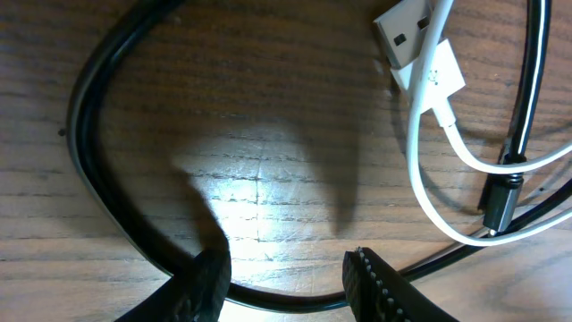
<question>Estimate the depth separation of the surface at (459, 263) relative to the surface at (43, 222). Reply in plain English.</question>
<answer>The extra depth of the surface at (459, 263) over the surface at (43, 222) is 6.3 centimetres.</answer>
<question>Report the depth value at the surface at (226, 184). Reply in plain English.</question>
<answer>Looking through the camera, the surface at (226, 184) is about 8.2 centimetres away.</answer>
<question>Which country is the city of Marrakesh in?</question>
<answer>Morocco</answer>
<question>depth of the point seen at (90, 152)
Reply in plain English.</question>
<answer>The z-distance from the camera to the point seen at (90, 152) is 6.7 centimetres.</answer>
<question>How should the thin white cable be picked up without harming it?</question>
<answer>Grip it gently and avoid pulling hard or bending it sharply.</answer>
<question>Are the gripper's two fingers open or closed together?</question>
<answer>Open, with a gap between them</answer>
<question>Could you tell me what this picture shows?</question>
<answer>Black and thin white cables, some with connectors, lie on a wood-grain surface, with two dark gripper fingers at the bottom edge.</answer>
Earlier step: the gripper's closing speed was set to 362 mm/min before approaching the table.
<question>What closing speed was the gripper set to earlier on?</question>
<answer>It was set to 362 mm/min.</answer>
